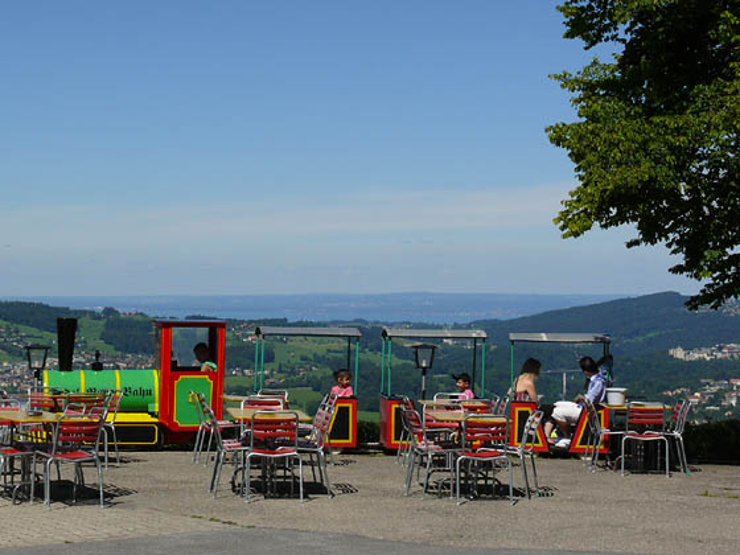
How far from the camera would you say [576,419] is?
1829cm

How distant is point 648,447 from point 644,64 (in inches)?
253

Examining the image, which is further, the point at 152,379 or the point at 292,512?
the point at 152,379

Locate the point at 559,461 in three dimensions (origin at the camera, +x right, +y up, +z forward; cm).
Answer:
(298, -290, 1735)

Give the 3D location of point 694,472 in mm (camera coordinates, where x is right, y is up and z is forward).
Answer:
(4903, -2947, 16704)

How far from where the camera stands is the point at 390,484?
14.4 meters

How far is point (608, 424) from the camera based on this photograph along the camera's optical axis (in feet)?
57.9

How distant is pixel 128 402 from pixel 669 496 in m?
9.21

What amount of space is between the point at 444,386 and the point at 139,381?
1217cm

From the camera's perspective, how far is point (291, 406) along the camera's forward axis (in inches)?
791

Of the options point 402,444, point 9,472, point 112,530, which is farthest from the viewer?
point 402,444

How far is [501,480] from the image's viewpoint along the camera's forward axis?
14584 mm

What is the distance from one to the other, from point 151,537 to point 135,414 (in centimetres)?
876

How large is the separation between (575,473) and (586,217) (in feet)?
13.9

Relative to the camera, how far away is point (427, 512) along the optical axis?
474 inches

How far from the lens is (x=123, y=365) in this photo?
2261cm

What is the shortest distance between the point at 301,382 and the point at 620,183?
52.3ft

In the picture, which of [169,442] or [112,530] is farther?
[169,442]

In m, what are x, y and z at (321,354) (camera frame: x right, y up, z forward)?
(-2.13, -3.41, 48.41)

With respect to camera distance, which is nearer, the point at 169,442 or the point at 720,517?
the point at 720,517

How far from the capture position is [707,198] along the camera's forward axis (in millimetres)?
17508

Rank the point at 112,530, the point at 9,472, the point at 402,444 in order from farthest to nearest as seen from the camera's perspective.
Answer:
1. the point at 402,444
2. the point at 9,472
3. the point at 112,530

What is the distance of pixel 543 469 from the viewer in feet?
52.9
